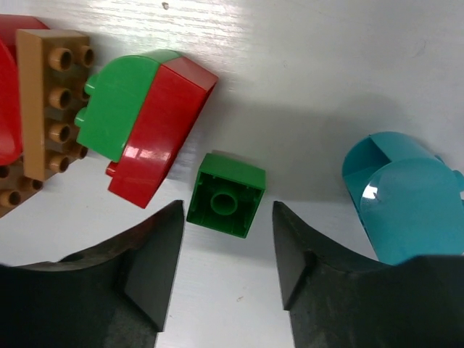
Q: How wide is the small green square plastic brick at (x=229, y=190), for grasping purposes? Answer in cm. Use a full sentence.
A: The small green square plastic brick at (x=229, y=190) is approximately 3.1 centimeters in width.
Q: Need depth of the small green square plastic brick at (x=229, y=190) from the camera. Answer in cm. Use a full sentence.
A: The small green square plastic brick at (x=229, y=190) appears at a camera distance of 13.4 centimeters.
